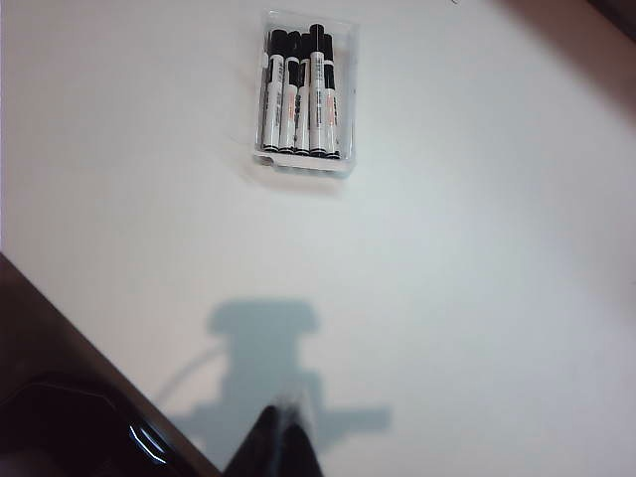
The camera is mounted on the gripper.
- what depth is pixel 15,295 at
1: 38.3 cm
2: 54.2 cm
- 1
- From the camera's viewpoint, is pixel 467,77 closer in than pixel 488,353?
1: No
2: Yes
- 1
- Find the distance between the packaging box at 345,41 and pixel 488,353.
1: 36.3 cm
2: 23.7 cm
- 1
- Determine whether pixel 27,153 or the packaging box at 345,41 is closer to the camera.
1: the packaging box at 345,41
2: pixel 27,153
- 2
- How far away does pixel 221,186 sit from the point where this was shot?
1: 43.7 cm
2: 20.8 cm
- 1
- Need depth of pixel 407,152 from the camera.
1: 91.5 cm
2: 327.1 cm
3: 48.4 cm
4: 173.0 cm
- 3
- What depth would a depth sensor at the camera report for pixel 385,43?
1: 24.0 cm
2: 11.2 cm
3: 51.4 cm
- 3
